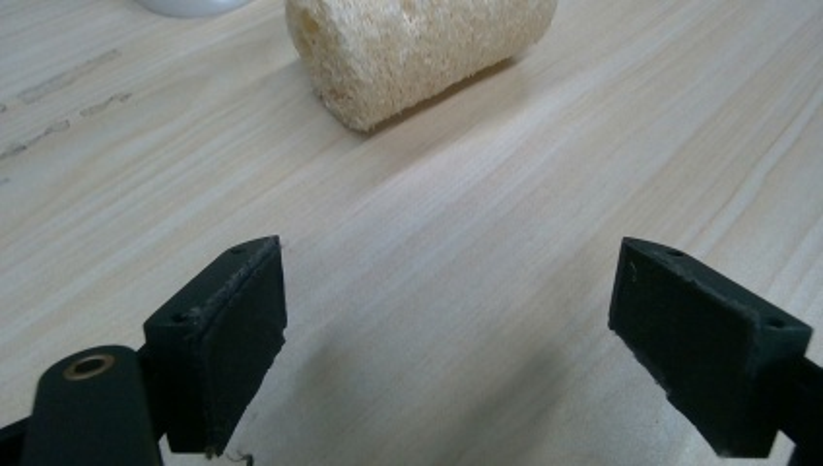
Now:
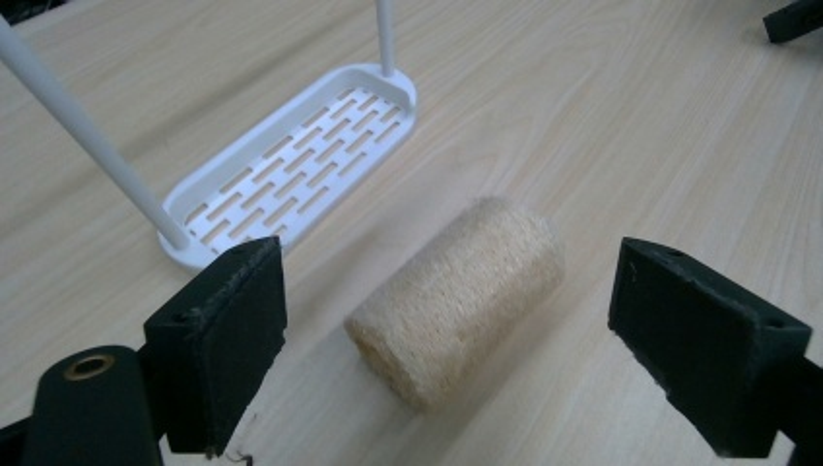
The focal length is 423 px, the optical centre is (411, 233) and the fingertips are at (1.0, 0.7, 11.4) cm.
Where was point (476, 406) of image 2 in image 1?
[428, 148]
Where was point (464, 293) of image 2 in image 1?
out of view
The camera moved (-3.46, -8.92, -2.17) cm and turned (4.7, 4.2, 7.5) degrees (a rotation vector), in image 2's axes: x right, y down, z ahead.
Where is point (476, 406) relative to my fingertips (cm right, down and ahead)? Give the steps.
Match in image 1: (428, 148)
Lens distortion: small
Without the rotation = (428, 148) rotated by (-4.7, -4.2, -7.5) degrees = (388, 184)
Shift in y = 184 − 406 = -222 px
Pixels from centre = 184 − 233 = -49 px
Depth = (focal length × move down − pixels from centre × move ahead) / shift = (423 × (-8.92) − (-49) × (-2.17)) / (-222) = (-3773.16 − 106.33) / (-222) = -3879.49 / (-222) = 17.5 cm
Right of the camera = (x − centre x) × depth / focal length = (476 − 411) × 17.5 / 423 = 2.7 cm
Down from the camera = (y − centre y) × depth / focal length = (406 − 233) × 17.5 / 423 = 7.2 cm
Offset = (right, down, depth) − fingertips = (2.7, 7.2, 17.5) − (1.0, 0.7, 11.4) = (1.7, 6.5, 6.1) cm
Would closing now pinch that exact spot? no
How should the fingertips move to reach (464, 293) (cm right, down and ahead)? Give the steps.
Match in image 1: out of view, so can't triangulate
Depth by eye ≈ 14.9 cm
Right of the camera = (x − centre x) × depth / focal length = (464 − 411) × 14.9 / 423 = 1.9 cm
Down from the camera = (y − centre y) × depth / focal length = (293 − 233) × 14.9 / 423 = 2.1 cm
Offset = (right, down, depth) − fingertips = (1.9, 2.1, 14.9) − (1.0, 0.7, 11.4) = (0.9, 1.4, 3.5) cm
Would closing now pinch that exact spot? no
